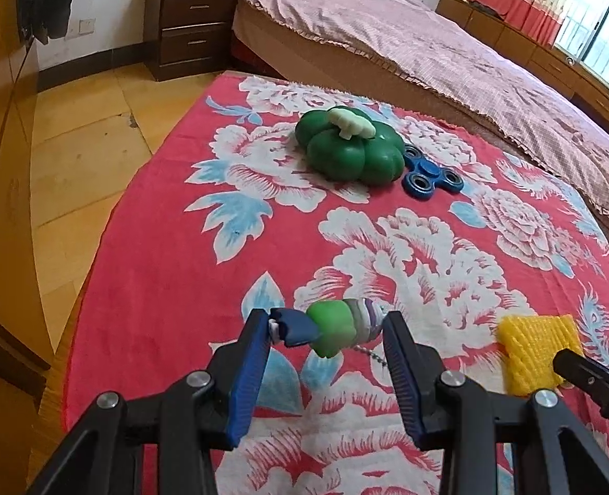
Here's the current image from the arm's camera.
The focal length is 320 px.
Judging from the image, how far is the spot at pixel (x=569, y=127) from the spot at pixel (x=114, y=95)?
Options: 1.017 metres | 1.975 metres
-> 1.975 metres
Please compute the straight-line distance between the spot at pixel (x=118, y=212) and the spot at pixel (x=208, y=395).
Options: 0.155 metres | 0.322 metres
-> 0.155 metres
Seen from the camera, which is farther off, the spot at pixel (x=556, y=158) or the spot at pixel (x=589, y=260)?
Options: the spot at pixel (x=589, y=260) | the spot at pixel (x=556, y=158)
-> the spot at pixel (x=556, y=158)
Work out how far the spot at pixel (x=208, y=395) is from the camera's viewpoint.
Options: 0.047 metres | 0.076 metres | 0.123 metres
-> 0.076 metres
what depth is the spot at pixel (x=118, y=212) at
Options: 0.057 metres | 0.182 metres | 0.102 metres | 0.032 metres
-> 0.182 metres
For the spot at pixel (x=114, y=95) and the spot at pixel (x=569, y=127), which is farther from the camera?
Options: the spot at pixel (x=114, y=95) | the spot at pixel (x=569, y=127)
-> the spot at pixel (x=114, y=95)
